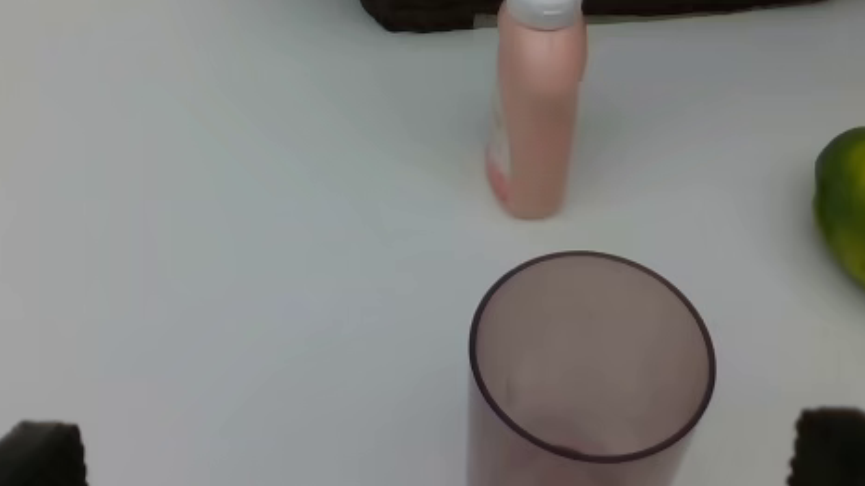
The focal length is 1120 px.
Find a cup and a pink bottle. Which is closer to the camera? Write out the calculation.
Cup: pixel (591, 355), depth: about 36.9 cm
Pink bottle: pixel (541, 23), depth: about 40.7 cm
Compare the depths: 36.9 < 40.7
Answer: cup
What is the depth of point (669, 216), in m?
0.474
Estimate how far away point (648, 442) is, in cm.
35.0
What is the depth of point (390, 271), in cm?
45.4
